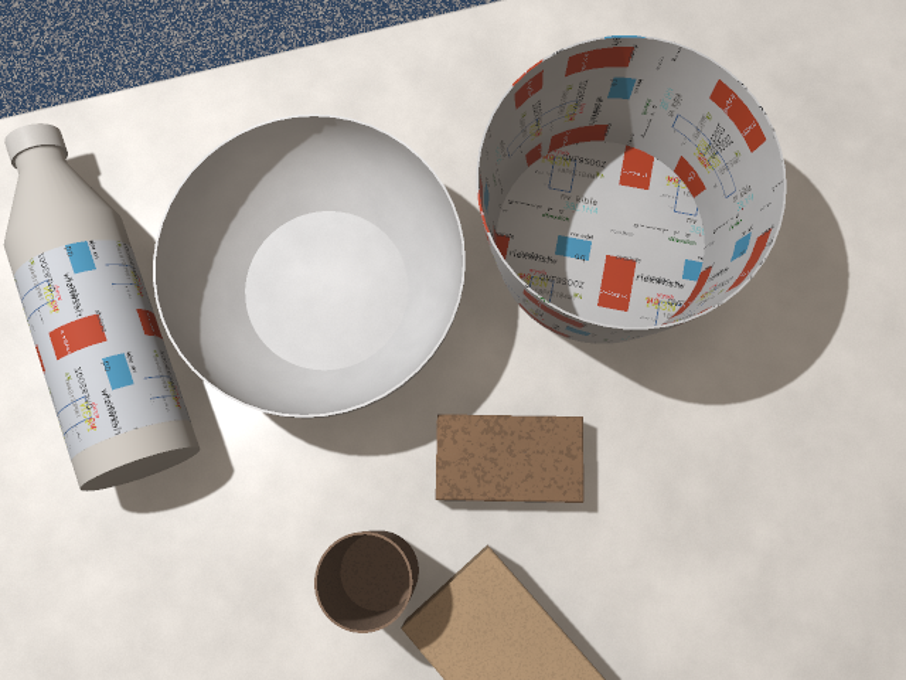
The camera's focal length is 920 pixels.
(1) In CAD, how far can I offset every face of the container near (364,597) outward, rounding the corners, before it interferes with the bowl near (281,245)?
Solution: around 58mm
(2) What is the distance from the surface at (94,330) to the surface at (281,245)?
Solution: around 117mm
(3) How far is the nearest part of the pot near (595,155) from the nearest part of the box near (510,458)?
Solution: around 41mm
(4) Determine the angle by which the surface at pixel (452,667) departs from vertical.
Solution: around 90°
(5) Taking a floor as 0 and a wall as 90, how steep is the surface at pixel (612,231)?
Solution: around 0°
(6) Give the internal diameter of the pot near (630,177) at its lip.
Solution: around 142mm
